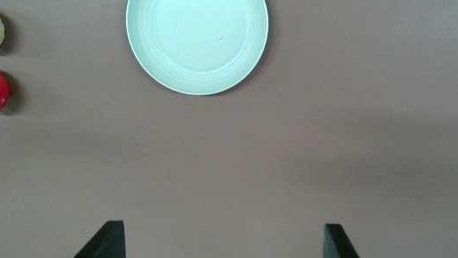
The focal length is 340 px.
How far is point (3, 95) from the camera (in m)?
0.57
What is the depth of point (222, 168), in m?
0.61
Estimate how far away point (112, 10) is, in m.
0.56
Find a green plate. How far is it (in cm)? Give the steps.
Position in the image: (197, 17)
Edges: (126, 21), (267, 21)
Apparent size = 267 − 126 = 141 px
Physical size ≈ 22.7 cm
Distance from the camera = focal length × physical size ÷ apparent size = 340 × 22.7 ÷ 141 = 54.7 cm
